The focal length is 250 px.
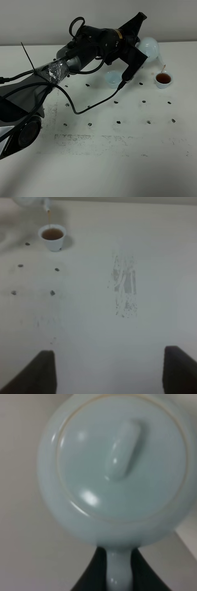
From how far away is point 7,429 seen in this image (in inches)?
12.48

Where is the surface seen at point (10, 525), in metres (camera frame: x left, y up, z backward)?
(0.103, -0.039, -0.301)

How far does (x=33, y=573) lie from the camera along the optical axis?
0.289 m

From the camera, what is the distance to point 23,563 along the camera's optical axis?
0.960 feet

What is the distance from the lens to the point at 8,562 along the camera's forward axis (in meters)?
0.294

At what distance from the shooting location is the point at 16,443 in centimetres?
31.2

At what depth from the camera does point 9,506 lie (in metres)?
0.304

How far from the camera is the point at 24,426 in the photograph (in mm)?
309

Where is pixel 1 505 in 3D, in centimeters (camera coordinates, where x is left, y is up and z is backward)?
(11.5, -1.6, -30.5)

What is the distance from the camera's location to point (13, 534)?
0.299m

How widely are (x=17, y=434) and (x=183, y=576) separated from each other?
25.3 centimetres

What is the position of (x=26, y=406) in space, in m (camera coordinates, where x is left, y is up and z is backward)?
(0.087, 0.105, -0.310)

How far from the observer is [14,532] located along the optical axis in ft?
0.982
